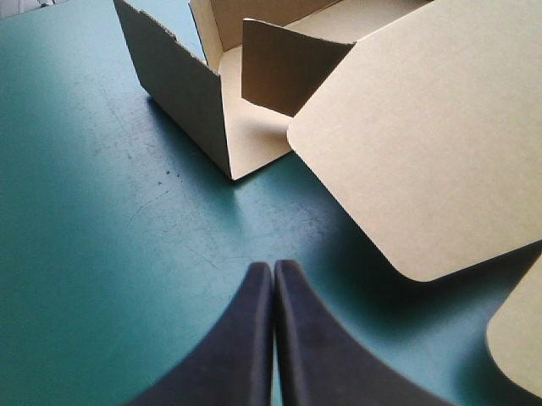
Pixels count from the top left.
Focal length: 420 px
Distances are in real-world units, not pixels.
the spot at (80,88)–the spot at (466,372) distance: 45.4 centimetres
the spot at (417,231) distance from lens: 24.6 centimetres
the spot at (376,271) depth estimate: 28.8 centimetres
